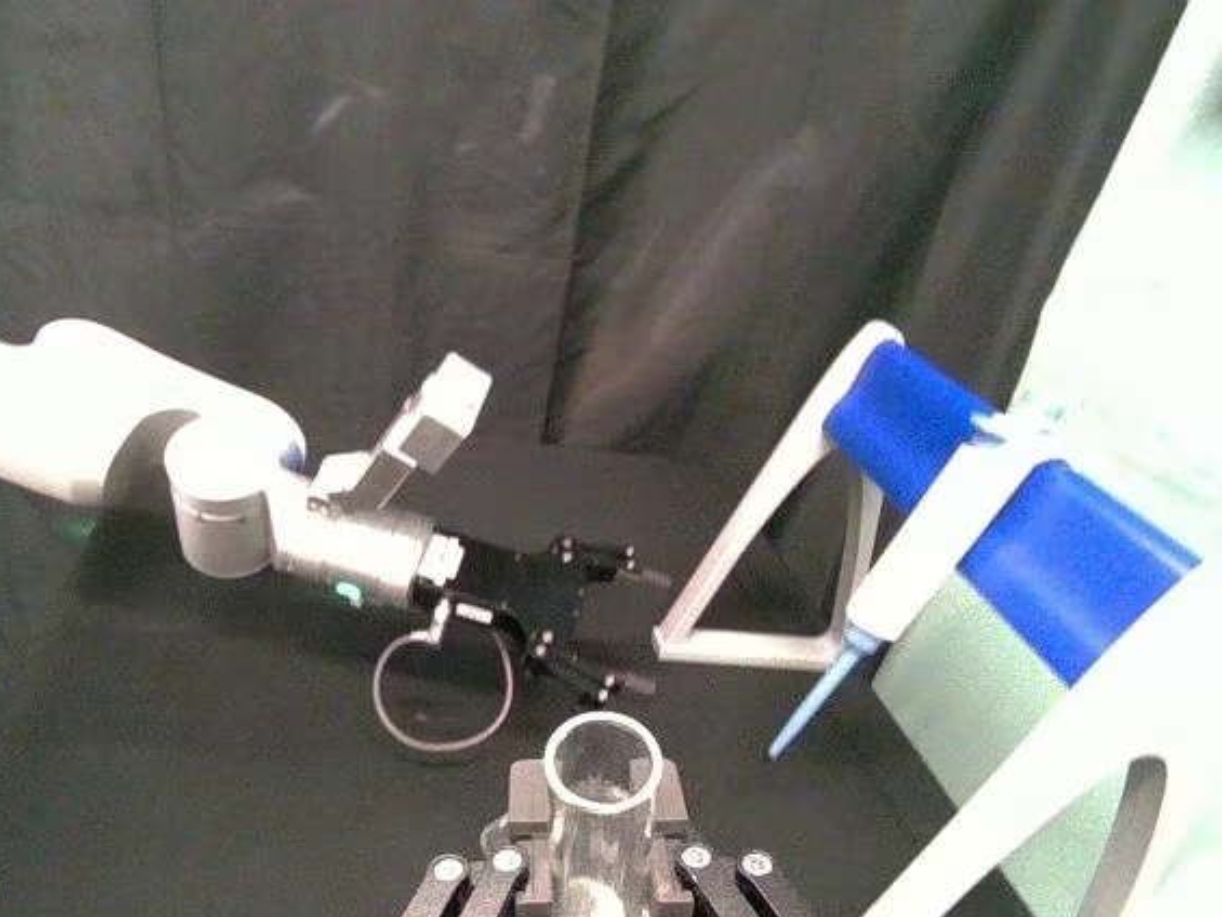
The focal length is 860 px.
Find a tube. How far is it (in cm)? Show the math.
Pixel: (604, 913)
Edges: (550, 835), (652, 835)
Size in pixels = 652 - 550 = 102 px
Physical size ≈ 1.9 cm
Distance = focal length * physical size / size in pixels = 860 * 1.9 / 102 = 16.0 cm
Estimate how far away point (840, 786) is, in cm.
57.8
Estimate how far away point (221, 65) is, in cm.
73.0
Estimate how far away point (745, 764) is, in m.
0.579
